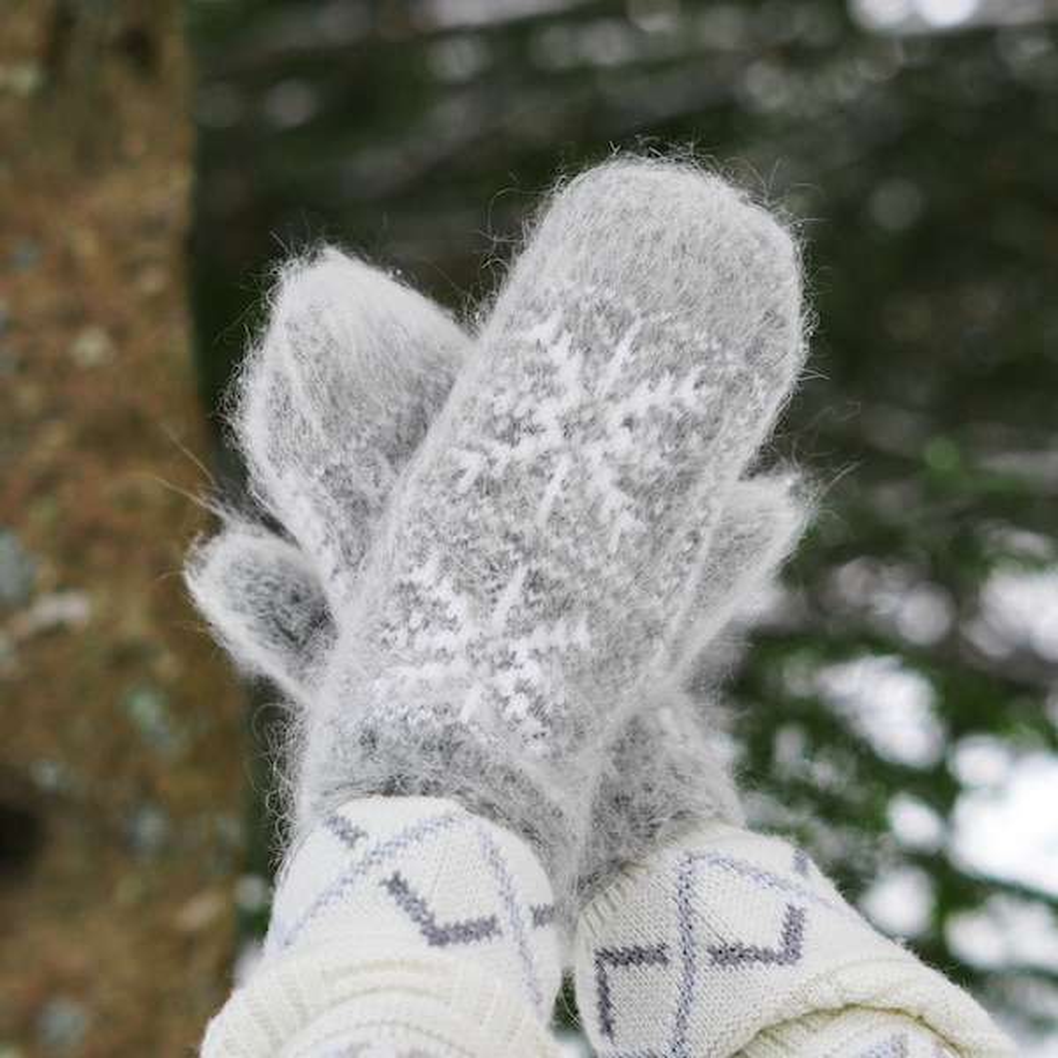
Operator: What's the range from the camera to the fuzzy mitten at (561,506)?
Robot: 61.8 centimetres
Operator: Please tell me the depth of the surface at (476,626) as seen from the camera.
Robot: 61.3 centimetres
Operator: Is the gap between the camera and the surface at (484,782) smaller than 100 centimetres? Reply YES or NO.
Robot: YES
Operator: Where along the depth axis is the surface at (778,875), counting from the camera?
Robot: 63.5 centimetres
